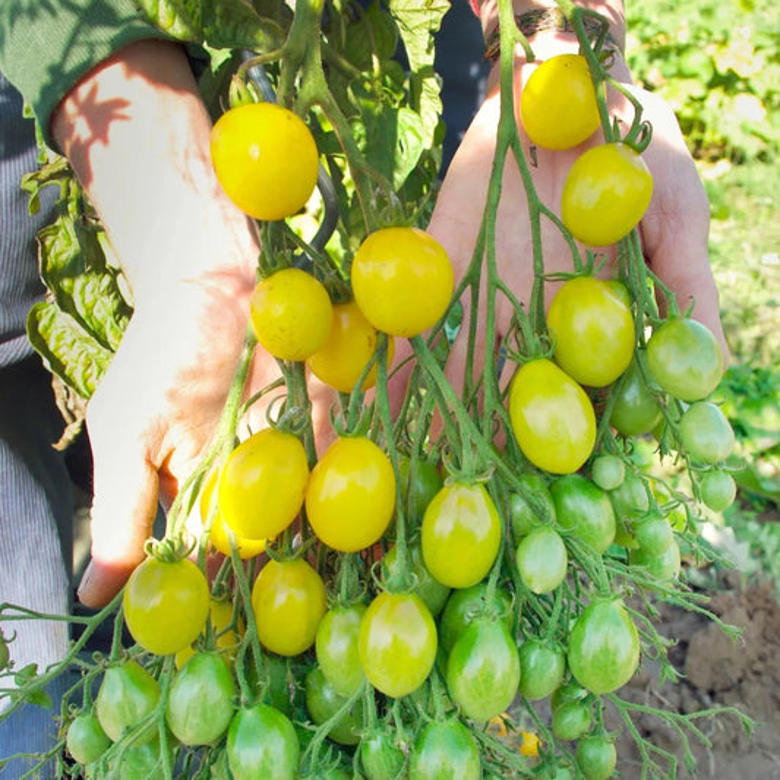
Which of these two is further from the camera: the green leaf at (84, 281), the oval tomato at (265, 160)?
green leaf
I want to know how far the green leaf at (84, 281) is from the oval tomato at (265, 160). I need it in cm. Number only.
15
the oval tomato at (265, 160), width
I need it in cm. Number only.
3
